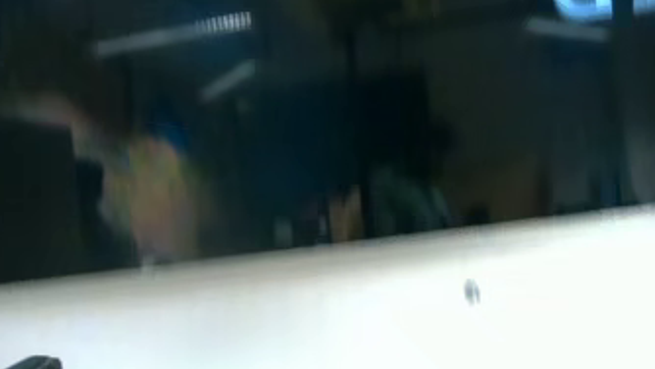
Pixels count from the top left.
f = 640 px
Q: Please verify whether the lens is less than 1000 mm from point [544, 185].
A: Yep
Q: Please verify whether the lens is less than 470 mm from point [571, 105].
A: Nope
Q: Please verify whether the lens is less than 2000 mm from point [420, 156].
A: Yep
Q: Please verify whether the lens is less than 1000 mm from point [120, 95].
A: Yep
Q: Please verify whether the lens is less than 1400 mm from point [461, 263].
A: Yep
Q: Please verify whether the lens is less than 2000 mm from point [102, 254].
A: Yep
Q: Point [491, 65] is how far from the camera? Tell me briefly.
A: Point [491, 65] sits about 691 mm away.
